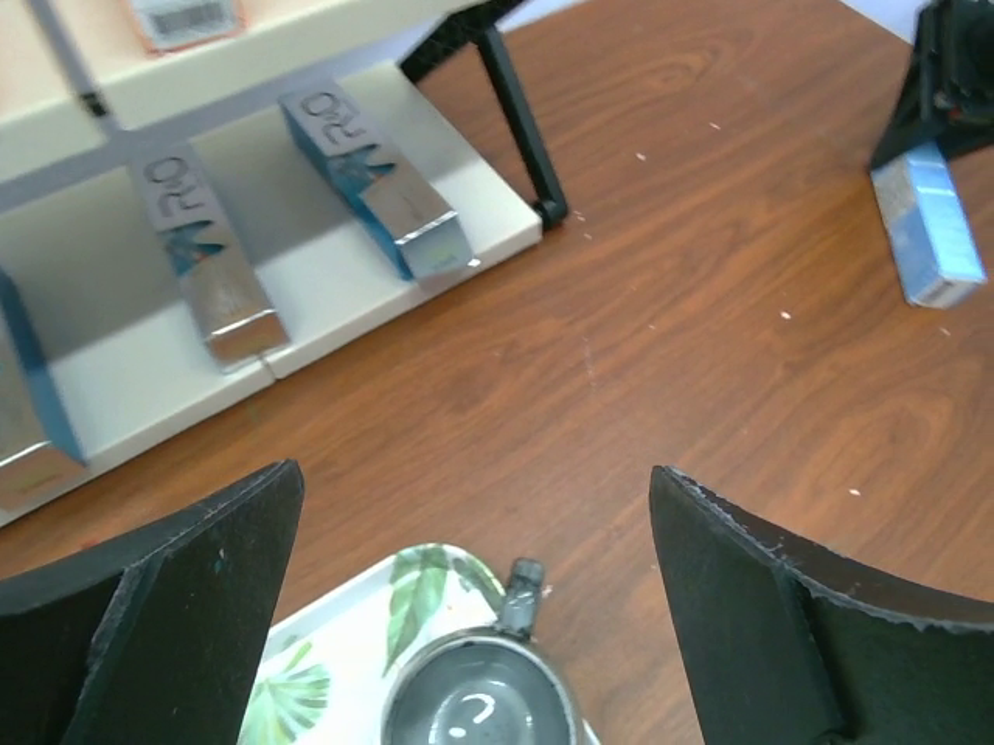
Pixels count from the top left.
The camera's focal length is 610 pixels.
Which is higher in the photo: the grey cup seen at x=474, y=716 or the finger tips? In the photo, the finger tips appear higher than the grey cup seen at x=474, y=716.
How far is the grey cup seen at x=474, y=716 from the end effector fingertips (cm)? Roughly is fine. The gap between the jaw tips and the grey cup seen at x=474, y=716 is about 23 centimetres.
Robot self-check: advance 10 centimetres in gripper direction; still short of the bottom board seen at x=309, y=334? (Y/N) Y
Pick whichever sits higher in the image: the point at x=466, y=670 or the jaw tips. In the image, the jaw tips appear higher than the point at x=466, y=670.
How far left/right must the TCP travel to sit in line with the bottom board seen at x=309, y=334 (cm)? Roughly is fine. Measured left/right from the fingertips, the bottom board seen at x=309, y=334 sits 13 centimetres left.
